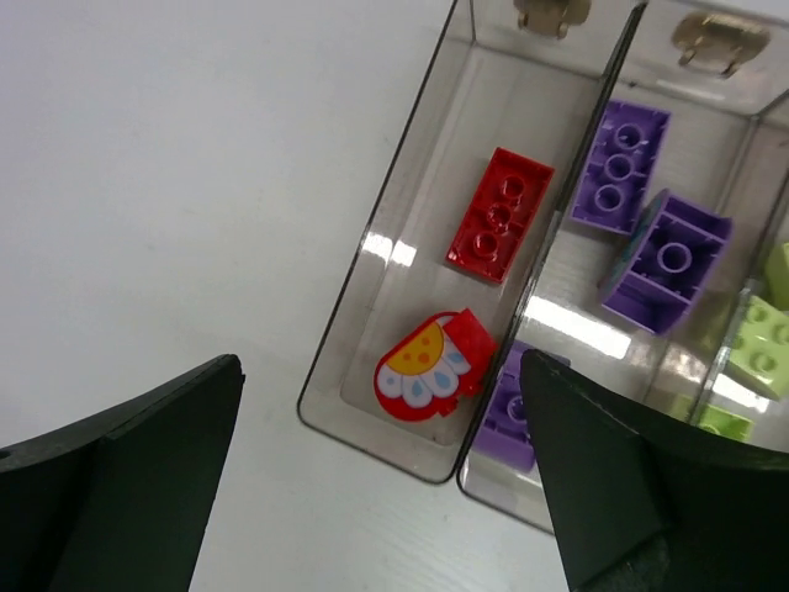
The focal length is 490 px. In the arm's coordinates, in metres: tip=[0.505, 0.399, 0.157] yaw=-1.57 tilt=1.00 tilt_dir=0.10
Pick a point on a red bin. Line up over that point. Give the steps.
Red bin: pixel (414, 296)
Going straight down, the gripper lands at: (419, 360)
Gap right in the picture ≈ -0.006 m
Gap up in the picture ≈ 0.036 m
Picture right, in the arm's axes = (cos(yaw), sin(yaw)) = (cos(-1.57), sin(-1.57)) = (0.001, -1.000)
Picture up, in the arm's axes = (-sin(yaw), cos(yaw)) = (1.000, 0.001)
Move = gap right × picture right + gap up × picture up = -0.006 × (0.001, -1.000) + 0.036 × (1.000, 0.001) = (0.036, 0.006) m
New position = tip + move = (0.505, 0.399) + (0.036, 0.006) = (0.541, 0.405) m
Distance to move = √(0.036² + 0.006²) = 0.036 m
Lined up to begin with (within 0.02 m)? 0.036 ≥ 0.02, so no
